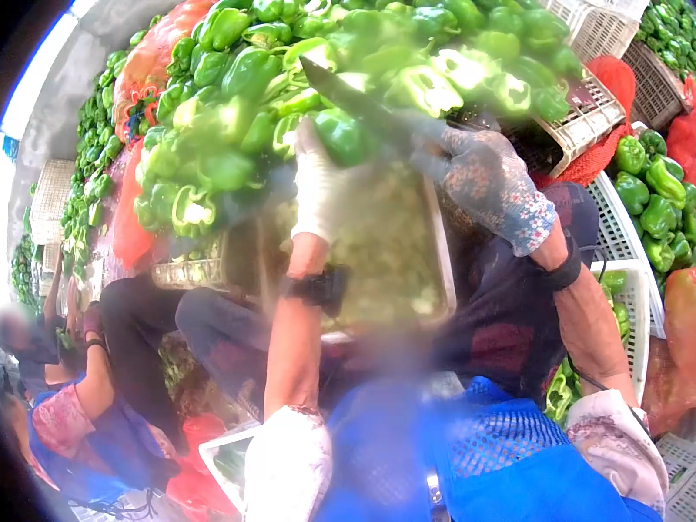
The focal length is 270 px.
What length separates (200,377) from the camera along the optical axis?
34.66 inches

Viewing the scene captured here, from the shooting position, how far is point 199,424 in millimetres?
728

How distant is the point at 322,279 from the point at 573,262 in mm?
256

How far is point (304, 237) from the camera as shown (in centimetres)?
30.0

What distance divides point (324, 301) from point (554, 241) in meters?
0.245

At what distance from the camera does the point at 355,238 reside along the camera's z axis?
55.7 cm

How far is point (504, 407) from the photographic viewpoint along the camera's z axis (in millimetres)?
272

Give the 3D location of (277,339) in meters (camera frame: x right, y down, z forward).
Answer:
(-0.081, 0.087, 0.287)

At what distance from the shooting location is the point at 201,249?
497 millimetres

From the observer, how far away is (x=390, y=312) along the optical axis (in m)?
0.516

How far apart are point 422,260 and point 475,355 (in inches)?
11.80

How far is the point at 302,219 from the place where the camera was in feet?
1.009

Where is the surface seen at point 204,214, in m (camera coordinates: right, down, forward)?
(-0.258, -0.084, 0.424)

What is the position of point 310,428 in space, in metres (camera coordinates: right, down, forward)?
(-0.038, 0.148, 0.204)

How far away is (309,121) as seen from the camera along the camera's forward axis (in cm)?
32.8
